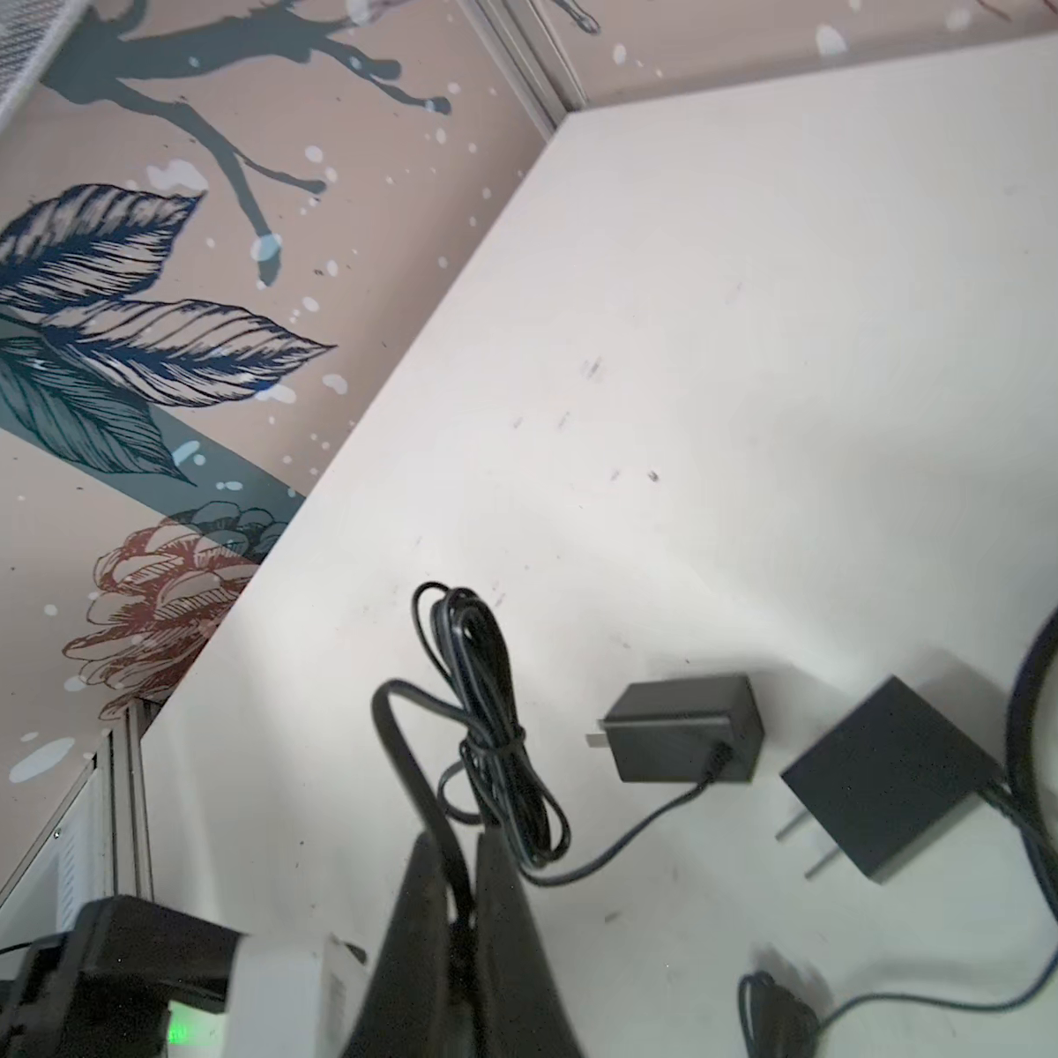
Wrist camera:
* **range to the black cube-shaped wall adapter at (666,721) (cm):** 23
* **the black cube-shaped wall adapter at (666,721) long side (cm):** 6
